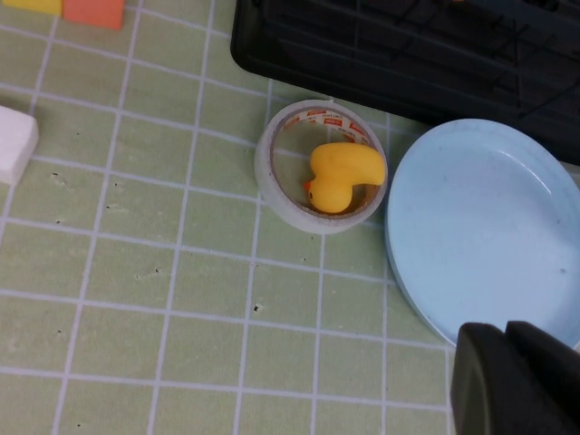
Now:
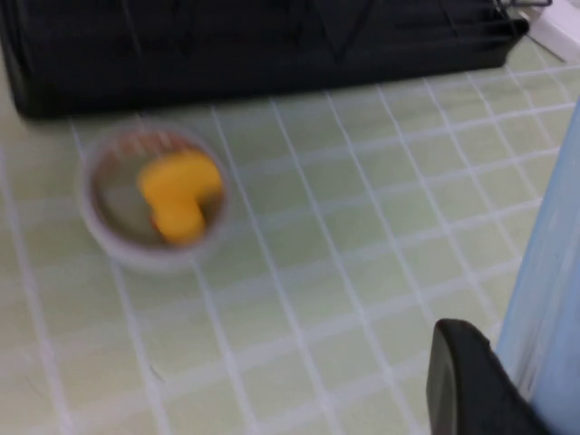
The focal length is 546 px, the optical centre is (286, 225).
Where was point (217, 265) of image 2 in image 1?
[345, 253]
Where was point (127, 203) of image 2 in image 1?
[292, 167]
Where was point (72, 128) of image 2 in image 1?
[270, 85]
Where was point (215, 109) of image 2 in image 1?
[392, 116]
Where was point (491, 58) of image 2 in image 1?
out of view
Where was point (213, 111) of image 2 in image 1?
[389, 118]
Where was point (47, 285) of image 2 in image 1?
[204, 209]
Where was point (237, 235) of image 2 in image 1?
[372, 235]
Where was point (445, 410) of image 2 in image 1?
on the gripper
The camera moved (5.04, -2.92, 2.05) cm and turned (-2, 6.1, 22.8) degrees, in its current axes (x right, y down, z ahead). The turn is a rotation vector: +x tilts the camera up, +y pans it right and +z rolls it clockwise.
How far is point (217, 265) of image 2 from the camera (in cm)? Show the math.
Match in image 1: (345, 253)
Lens distortion: small
Corrected for the turn = (345, 253) rotated by (2, -6.1, -22.8) degrees = (291, 221)
Disparity in x = 291 − 217 = 74 px
Pixels from centre = 291 − 286 = 5 px
Depth = (focal length × move right − pixels from centre × move ahead) ÷ disparity = (546 × 5.04 − 5 × 2.05) ÷ 74 = (2751.84 − 10.25) ÷ 74 = 2741.59 ÷ 74 = 37.0 cm
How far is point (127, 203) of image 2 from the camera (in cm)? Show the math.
Match in image 1: (292, 167)
Lens distortion: small
Corrected for the turn = (292, 167) rotated by (2, -6.1, -22.8) degrees = (208, 161)
Disparity in x = 208 − 127 = 81 px
Pixels from centre = 208 − 286 = -78 px
Depth = (focal length × move right − pixels from centre × move ahead) ÷ disparity = (546 × 5.04 − (-78) × 2.05) ÷ 81 = (2751.84 − (-159.9)) ÷ 81 = 2911.74 ÷ 81 = 35.9 cm
